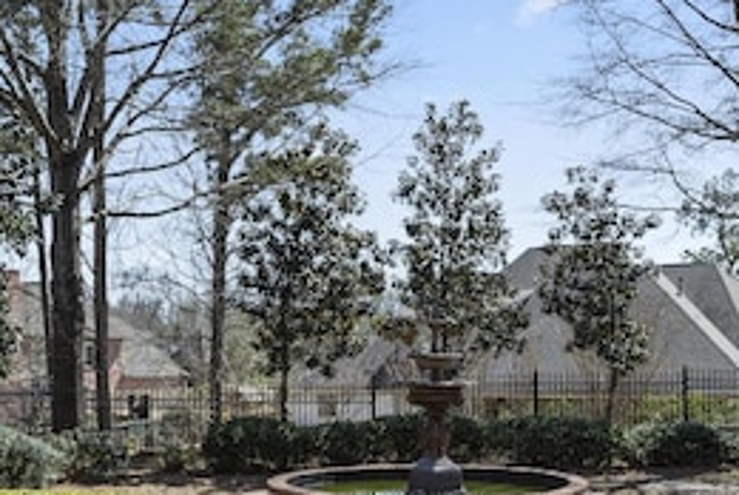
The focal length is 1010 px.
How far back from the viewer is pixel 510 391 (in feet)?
83.3

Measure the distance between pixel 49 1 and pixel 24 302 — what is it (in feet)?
101

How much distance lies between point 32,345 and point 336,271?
73.4 ft

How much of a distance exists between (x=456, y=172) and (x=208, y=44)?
7253 mm

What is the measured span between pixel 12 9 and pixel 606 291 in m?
12.2

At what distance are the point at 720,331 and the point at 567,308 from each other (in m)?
10.3

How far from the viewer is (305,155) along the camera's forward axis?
18.5 metres

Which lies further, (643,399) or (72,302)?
(643,399)

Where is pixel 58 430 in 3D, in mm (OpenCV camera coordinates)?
(-4711, 2808, 15457)

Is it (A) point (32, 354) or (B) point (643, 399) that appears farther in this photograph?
(A) point (32, 354)

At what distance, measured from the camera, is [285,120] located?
17160mm

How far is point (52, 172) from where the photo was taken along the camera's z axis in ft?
51.1

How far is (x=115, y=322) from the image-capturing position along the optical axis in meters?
50.8

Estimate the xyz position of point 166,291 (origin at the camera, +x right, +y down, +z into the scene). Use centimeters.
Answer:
(-548, 125, 2786)

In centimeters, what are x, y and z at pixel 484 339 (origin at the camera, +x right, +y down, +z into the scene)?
(251, 202, 2181)

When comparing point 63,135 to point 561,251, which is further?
point 561,251

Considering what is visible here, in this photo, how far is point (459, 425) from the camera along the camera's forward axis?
626 inches

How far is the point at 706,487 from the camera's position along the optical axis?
13.2 metres

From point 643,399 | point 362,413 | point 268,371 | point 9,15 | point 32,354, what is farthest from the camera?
point 32,354

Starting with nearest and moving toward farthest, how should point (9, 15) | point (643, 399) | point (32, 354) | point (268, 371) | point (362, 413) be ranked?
point (9, 15) < point (268, 371) < point (643, 399) < point (362, 413) < point (32, 354)

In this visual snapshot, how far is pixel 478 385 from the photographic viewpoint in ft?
83.2

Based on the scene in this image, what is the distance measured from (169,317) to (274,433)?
25.5 m

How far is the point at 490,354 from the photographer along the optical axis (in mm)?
22965
